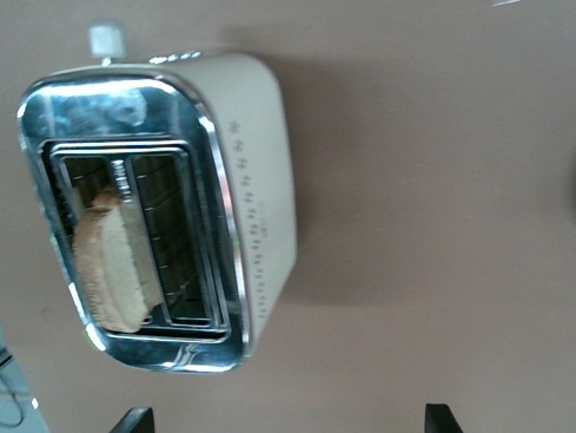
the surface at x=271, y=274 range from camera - 41.0 centimeters
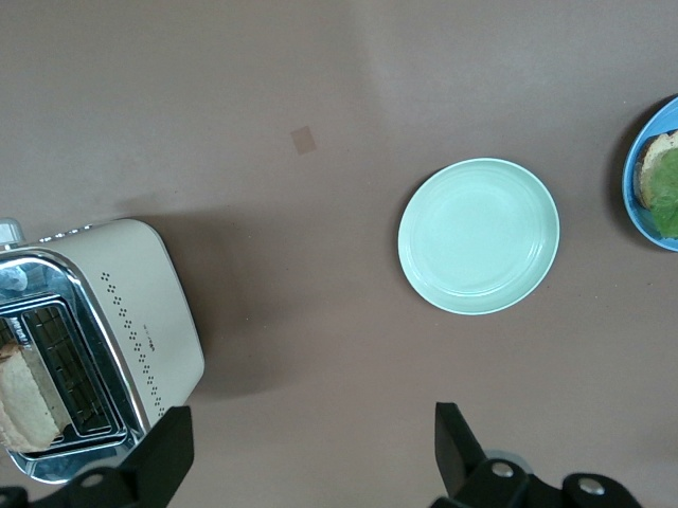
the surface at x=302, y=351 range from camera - 58.1 centimeters
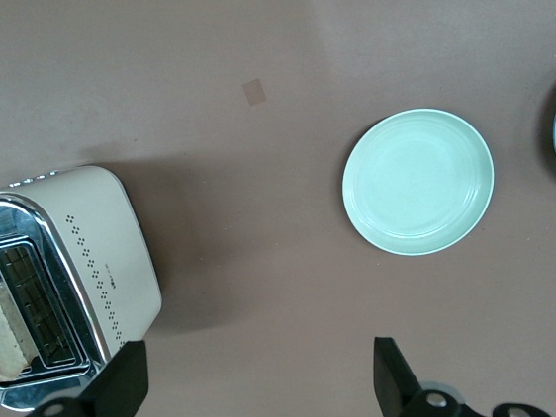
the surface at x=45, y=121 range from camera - 52.9 centimeters
